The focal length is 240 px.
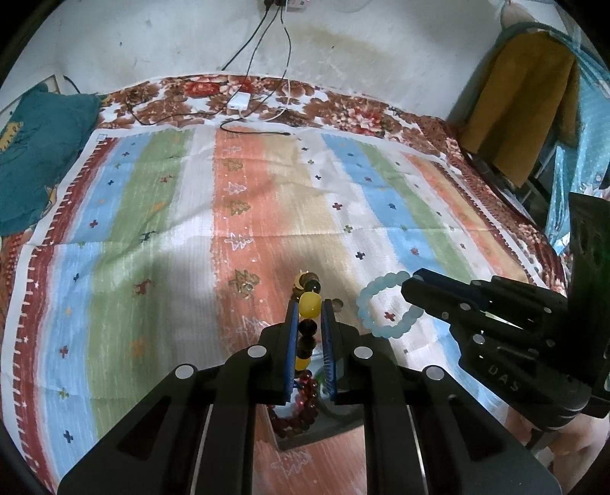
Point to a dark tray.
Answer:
[305, 438]

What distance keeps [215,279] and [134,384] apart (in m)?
0.18

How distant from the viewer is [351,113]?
0.81 meters

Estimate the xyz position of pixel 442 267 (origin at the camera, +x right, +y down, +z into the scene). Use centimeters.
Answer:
(28.0, 3.3, 43.6)

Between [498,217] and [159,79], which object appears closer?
[159,79]

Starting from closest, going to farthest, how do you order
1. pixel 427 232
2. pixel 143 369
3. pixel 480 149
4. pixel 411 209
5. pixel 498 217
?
pixel 143 369, pixel 427 232, pixel 411 209, pixel 498 217, pixel 480 149

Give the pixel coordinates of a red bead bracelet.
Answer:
(297, 403)

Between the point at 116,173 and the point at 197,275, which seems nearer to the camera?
the point at 197,275

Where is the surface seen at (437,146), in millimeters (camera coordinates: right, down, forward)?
(631, -519, 942)

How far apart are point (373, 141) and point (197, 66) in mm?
754

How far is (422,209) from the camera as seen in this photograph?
54.5 centimetres

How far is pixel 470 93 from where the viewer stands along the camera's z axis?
3.059ft

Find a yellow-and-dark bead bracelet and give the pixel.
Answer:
(308, 304)

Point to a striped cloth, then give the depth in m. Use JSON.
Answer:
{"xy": [191, 236], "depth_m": 0.319}

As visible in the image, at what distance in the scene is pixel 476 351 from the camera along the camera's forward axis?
82 millimetres

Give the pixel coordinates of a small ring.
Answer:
(337,303)

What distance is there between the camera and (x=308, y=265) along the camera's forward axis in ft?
1.15

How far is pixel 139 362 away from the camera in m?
0.19

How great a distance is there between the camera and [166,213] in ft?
1.08

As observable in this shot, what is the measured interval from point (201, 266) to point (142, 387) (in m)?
0.18

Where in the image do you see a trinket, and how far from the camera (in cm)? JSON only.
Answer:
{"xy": [244, 285], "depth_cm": 29.8}

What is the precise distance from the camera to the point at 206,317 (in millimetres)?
256

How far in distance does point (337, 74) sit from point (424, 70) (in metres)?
0.48
